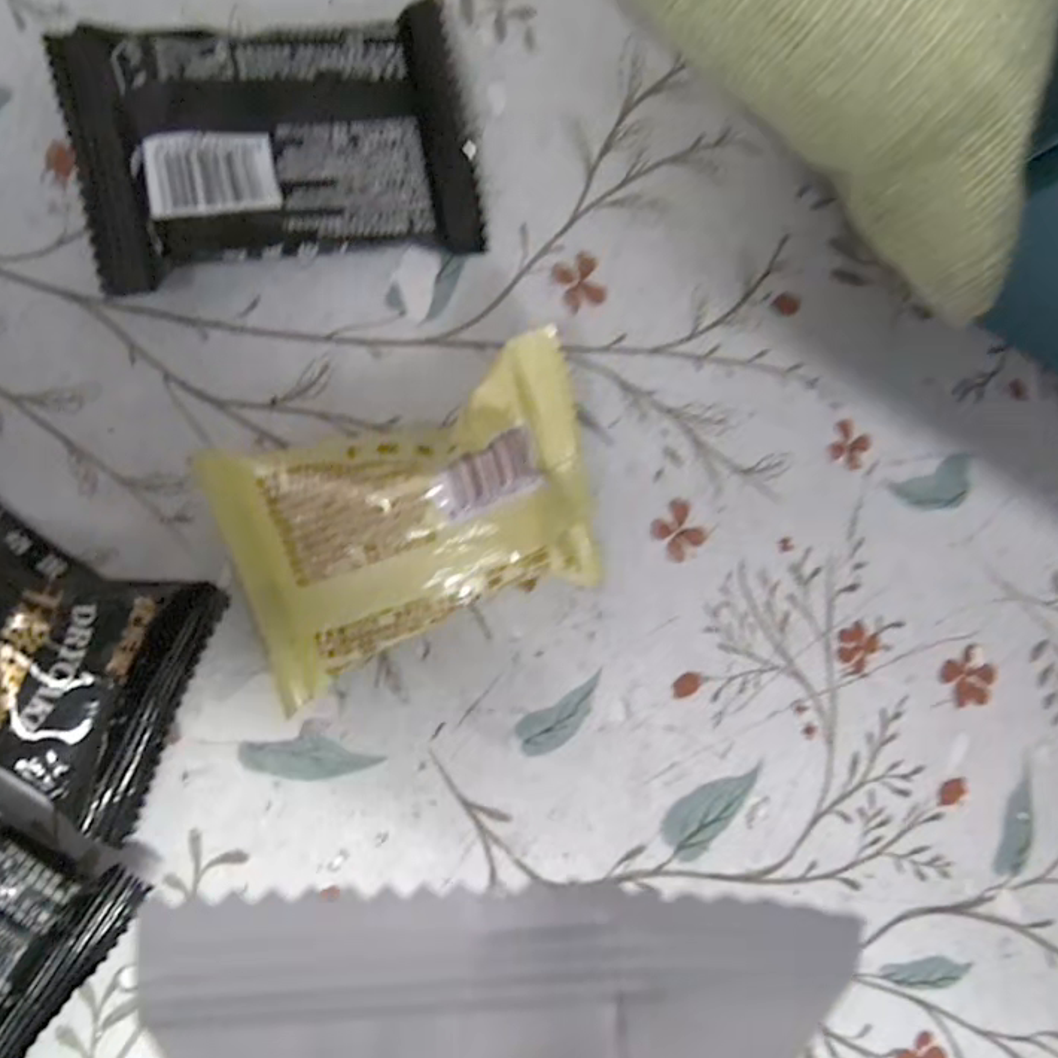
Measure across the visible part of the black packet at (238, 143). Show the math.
Actual size ≈ 8.4 cm
Edge pixels: (78, 163), (468, 115)
Size in the image = sqrt((468 - 78)^2 + (163 - 115)^2) = 393 px
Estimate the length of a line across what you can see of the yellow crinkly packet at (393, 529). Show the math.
Actual size ≈ 7.6 cm
Edge pixels: (240, 586), (581, 460)
Size in the image = sqrt((581 - 240)^2 + (586 - 460)^2) = 364 px
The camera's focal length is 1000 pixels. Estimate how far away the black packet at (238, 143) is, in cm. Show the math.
Distance = focal length * actual size / size in the image = 1000 * 8.4 / 393 = 21.4 cm
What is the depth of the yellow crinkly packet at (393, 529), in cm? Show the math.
Distance = focal length * actual size / size in the image = 1000 * 7.6 / 364 = 20.9 cm
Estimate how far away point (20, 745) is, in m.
0.190
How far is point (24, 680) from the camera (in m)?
0.189
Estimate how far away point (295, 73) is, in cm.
21.4
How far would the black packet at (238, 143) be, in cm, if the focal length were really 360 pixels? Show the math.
Distance = focal length * actual size / size in the image = 360 * 8.4 / 393 = 7.7 cm
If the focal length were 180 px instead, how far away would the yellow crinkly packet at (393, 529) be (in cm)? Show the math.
Distance = focal length * actual size / size in the image = 180 * 7.6 / 364 = 3.8 cm
